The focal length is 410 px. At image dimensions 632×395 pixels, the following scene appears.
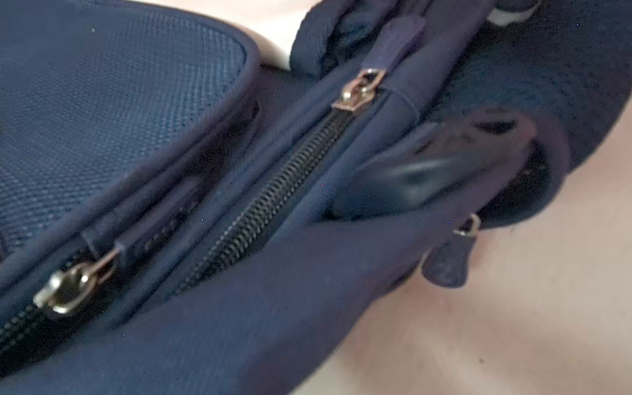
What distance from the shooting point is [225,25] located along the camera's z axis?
134 mm

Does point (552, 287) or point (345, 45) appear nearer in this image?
point (345, 45)

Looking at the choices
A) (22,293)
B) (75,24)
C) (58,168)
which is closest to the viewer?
(22,293)

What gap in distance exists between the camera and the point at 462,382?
0.505ft

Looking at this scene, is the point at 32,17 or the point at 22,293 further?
the point at 32,17

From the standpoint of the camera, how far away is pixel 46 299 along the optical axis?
76 mm

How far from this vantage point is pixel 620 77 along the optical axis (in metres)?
0.12

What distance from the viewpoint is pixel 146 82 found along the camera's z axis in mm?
121

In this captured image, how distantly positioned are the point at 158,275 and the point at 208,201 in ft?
0.07

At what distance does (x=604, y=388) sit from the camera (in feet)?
0.50

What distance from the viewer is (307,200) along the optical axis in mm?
100

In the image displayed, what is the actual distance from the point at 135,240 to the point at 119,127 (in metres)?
0.04

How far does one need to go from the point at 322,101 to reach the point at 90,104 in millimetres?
72

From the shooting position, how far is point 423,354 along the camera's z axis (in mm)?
158

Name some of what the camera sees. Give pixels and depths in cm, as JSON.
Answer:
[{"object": "white table", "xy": [620, 291], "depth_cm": 16.5}, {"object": "navy student bag", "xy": [67, 148], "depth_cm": 10.5}]

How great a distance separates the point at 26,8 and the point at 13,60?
0.04m

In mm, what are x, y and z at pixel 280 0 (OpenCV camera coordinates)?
(-15, -71, 152)

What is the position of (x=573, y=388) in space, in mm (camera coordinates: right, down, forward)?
(80, 57, 152)
